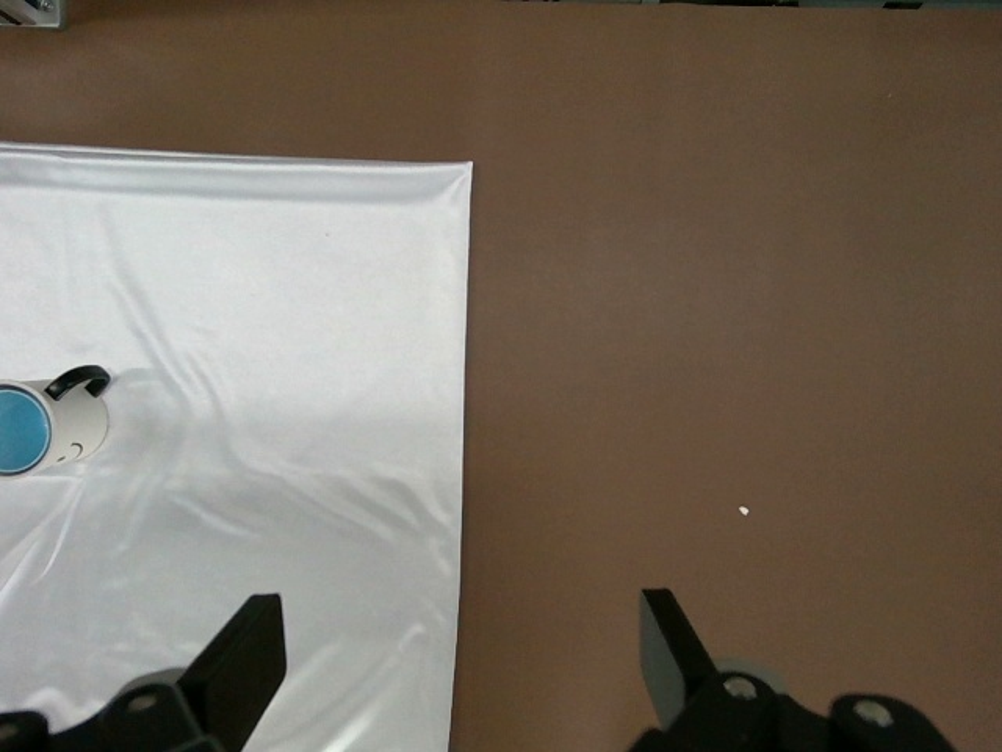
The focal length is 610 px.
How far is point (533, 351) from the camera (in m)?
0.640
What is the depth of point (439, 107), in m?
0.624
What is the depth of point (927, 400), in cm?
64.0
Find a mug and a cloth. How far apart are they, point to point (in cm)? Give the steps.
Mug: pixel (54, 422), depth ≈ 55.5 cm
Cloth: pixel (270, 306), depth ≈ 63.5 cm
Difference in the image plane ≈ 20.6 cm
Depth difference = 63.5 − 55.5 = 8.0 cm
Straight-line distance = √(difference in the image plane² + depth difference²) = √(20.6² + 8.0²) = 22.1 cm
